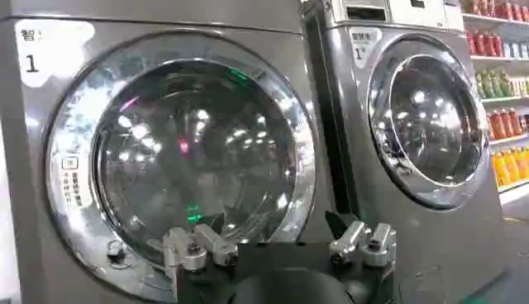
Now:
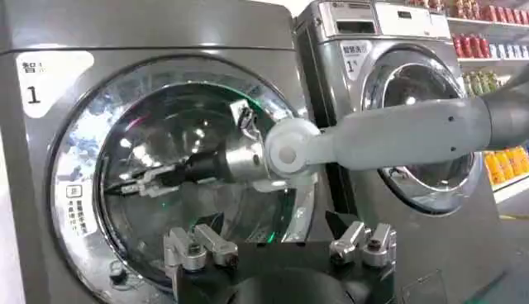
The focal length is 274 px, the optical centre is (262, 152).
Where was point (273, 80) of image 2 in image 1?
[278, 64]
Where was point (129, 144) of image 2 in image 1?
[128, 120]
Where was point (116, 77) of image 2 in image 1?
[117, 50]
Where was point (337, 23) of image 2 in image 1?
[347, 8]
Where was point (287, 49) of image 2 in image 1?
[293, 33]
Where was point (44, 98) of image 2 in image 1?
[42, 68]
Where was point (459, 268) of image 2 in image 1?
[460, 265]
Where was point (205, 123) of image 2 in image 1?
[207, 105]
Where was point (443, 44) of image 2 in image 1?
[456, 36]
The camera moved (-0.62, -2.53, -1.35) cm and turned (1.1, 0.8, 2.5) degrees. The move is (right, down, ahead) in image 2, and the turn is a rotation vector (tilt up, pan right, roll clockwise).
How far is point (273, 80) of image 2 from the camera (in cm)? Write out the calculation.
Match in image 1: (278, 64)
Lens distortion: small
Without the rotation = (278, 64) rotated by (-1.1, -0.8, -2.5) degrees = (270, 69)
Disparity in y = 69 - 80 = -11 px
Pixels from centre = 69 - 152 = -83 px
Depth = (focal length * move down - pixels from centre * move ahead) / disparity = (274 * (-2.53) - (-83) * (-1.35)) / (-11) = (-693.22 - 112.05) / (-11) = -805.27 / (-11) = 73.2 cm
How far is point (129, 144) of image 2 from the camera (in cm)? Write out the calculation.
Match in image 1: (128, 120)
Lens distortion: small
Without the rotation = (128, 120) rotated by (-1.1, -0.8, -2.5) degrees = (122, 131)
Disparity in y = 131 - 144 = -13 px
Pixels from centre = 131 - 152 = -21 px
Depth = (focal length * move down - pixels from centre * move ahead) / disparity = (274 * (-2.53) - (-21) * (-1.35)) / (-13) = (-693.22 - 28.35) / (-13) = -721.57 / (-13) = 55.5 cm
